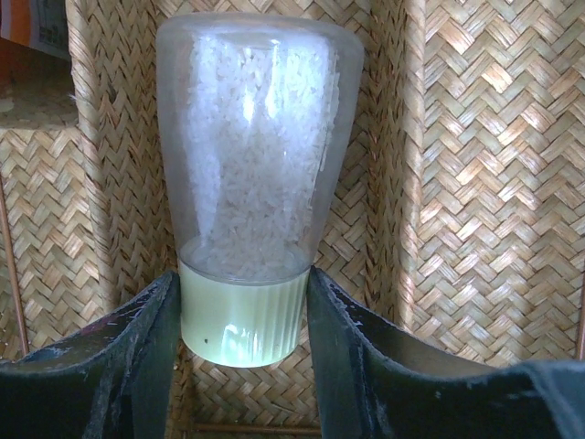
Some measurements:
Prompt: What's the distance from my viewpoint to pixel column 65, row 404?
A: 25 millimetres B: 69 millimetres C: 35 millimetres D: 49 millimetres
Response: D

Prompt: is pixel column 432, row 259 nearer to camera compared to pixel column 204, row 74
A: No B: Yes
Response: A

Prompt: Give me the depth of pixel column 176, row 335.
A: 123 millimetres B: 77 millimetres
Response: A

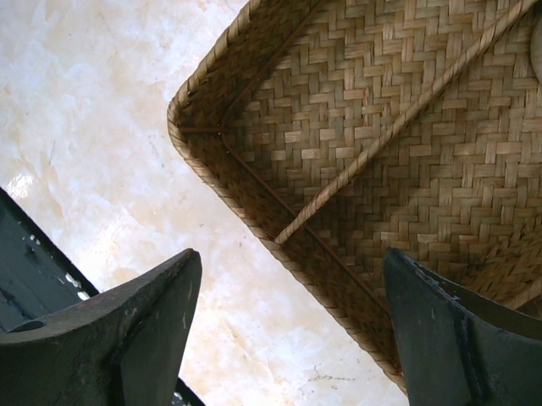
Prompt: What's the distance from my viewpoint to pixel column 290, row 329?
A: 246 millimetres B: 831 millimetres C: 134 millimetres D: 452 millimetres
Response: A

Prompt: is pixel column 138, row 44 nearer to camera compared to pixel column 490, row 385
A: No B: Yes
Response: A

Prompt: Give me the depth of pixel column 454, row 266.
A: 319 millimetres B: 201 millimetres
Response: B

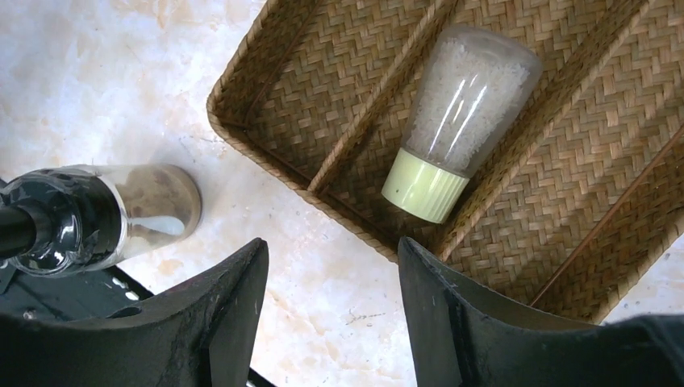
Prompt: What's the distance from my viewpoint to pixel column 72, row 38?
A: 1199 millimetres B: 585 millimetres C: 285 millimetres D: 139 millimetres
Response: C

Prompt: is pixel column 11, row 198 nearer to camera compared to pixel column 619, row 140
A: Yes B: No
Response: A

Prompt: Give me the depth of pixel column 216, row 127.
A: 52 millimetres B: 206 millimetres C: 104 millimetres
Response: B

